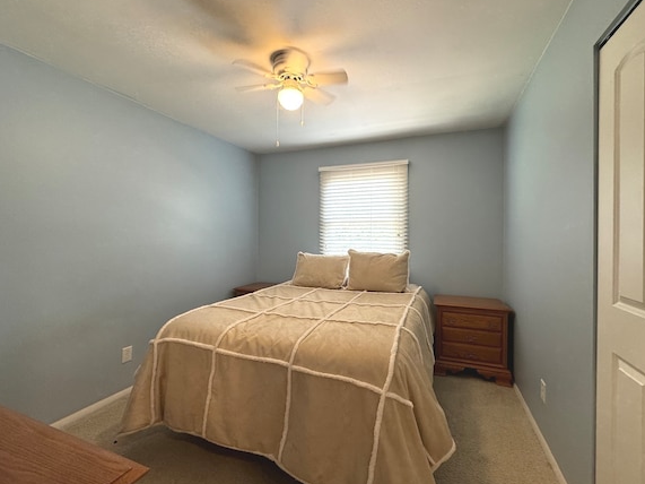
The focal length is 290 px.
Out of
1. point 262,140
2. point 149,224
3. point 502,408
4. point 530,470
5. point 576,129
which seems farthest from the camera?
point 262,140

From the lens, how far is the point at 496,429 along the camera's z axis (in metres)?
1.92

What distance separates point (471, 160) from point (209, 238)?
116 inches

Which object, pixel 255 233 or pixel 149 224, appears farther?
pixel 255 233

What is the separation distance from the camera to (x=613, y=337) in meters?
1.01

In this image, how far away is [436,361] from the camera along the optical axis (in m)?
2.73

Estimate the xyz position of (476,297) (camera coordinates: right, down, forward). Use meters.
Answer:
(1.59, 0.57, 2.96)

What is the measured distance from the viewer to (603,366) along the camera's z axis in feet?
3.50

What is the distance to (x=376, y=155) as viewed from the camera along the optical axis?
3.41 m

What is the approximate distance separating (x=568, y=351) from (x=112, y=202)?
310 cm

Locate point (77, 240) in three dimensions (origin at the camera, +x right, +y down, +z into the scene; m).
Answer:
(-1.73, -0.02, 2.14)

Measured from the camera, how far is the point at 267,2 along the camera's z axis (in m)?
1.39

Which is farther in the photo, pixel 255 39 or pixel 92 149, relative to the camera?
pixel 92 149

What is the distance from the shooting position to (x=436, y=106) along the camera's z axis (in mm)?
2497

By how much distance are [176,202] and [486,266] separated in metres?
3.18

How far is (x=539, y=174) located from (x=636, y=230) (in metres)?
1.02

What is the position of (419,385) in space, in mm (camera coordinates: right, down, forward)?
(454, 662, 1352)

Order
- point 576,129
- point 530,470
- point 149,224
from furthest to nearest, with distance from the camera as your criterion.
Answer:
point 149,224 > point 530,470 > point 576,129

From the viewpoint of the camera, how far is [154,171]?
2663 millimetres

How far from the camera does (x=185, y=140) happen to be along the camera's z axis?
2.98 meters

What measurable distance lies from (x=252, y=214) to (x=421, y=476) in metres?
3.36

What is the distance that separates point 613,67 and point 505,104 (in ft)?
5.20

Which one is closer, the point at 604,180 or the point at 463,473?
the point at 604,180
